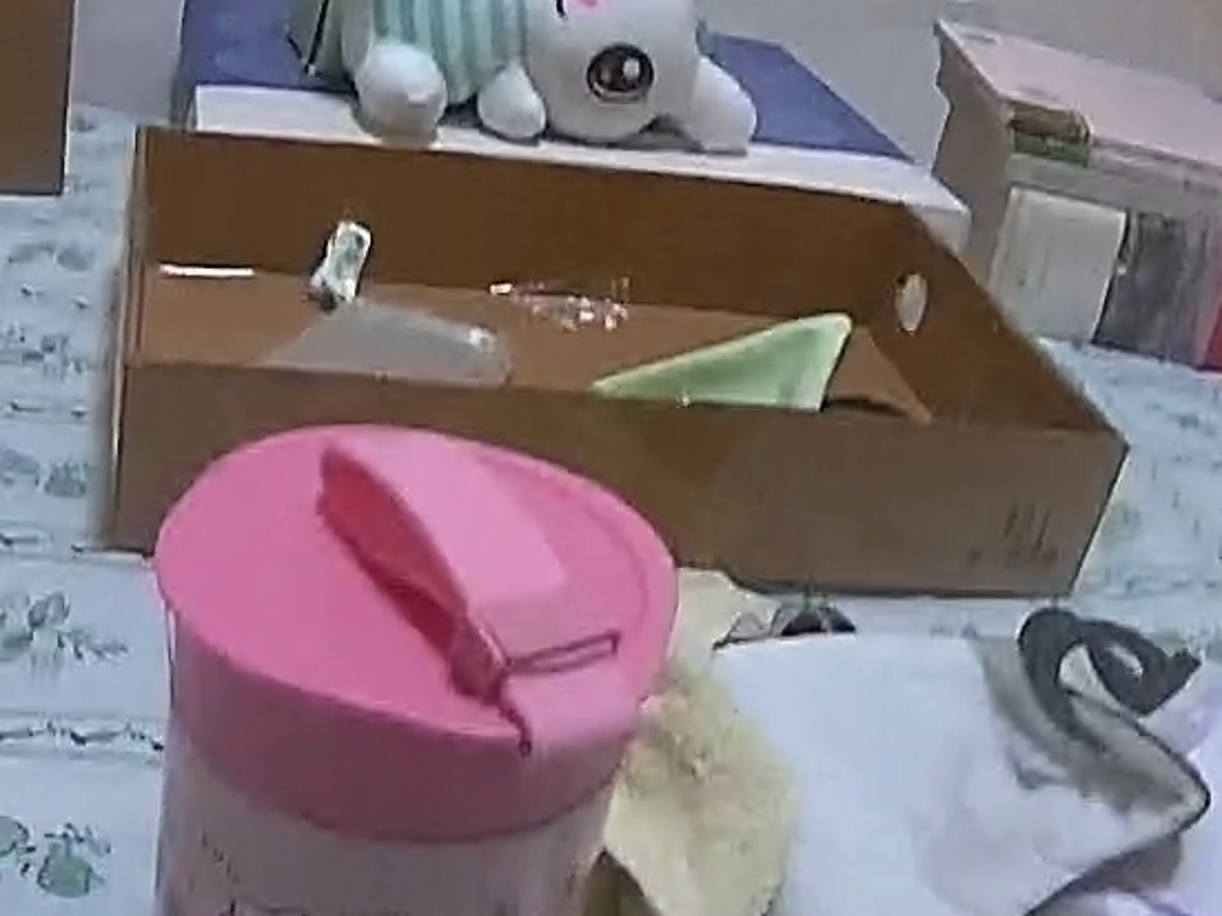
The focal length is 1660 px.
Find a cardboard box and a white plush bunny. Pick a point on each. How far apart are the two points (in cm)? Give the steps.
Cardboard box: pixel (954, 469), depth ≈ 51.9 cm
White plush bunny: pixel (548, 7), depth ≈ 67.1 cm
Offset in the image plane ≈ 23.9 cm
Depth offset = 67.1 - 51.9 = 15.2 cm
Distance = √(offset in the image plane² + depth offset²) = √(23.9² + 15.2²) = 28.3 cm
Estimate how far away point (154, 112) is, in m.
0.831
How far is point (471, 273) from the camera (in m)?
0.687
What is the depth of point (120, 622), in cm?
47.0
